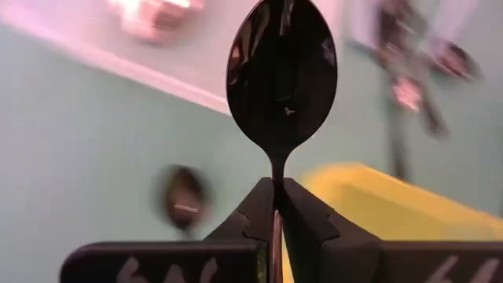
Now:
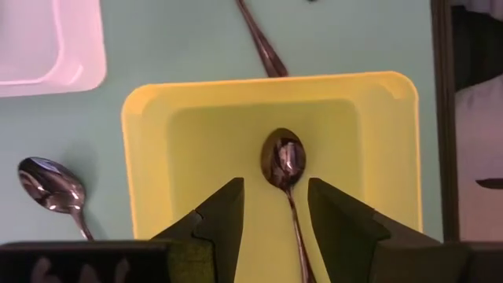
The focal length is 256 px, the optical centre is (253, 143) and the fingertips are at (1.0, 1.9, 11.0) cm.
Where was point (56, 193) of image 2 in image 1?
[182, 203]
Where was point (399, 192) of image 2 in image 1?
out of view
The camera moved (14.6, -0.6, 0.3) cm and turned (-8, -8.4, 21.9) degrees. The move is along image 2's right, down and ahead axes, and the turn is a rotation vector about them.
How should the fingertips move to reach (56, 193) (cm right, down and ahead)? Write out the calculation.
In image 1: (182, 203)
Lens distortion: small
With the camera's turn undone = (182, 203) rotated by (8, 8.4, -21.9) degrees = (241, 180)
Shift in x = 241 - 56 = 185 px
Pixels from centre = 241 - 253 = -12 px
Depth = (focal length · move right - pixels from centre · move ahead) / shift = (256 · 14.6 - (-12) · 0.3) / 185 = (3737.6 - (-3.6)) / 185 = 3741.2 / 185 = 20.2 cm
Right of the camera ≈ -15.8 cm
Down from the camera ≈ 4.0 cm
Offset = (right, down, depth) - fingertips = (-15.8, 4.0, 20.2) - (1.0, 1.9, 11.0) = (-16.8, 2.1, 9.2) cm
Would the fingertips close on that exact spot? no
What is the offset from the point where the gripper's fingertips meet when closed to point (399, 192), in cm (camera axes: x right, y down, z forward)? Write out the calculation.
In image 1: out of view, so can't triangulate
Estimated depth ≈ 19.0 cm
Right of the camera ≈ 11.0 cm
Down from the camera ≈ 3.6 cm
Offset = (right, down, depth) - fingertips = (11.0, 3.6, 19.0) - (1.0, 1.9, 11.0) = (10.0, 1.7, 8.0) cm
Would the fingertips close on that exact spot? no
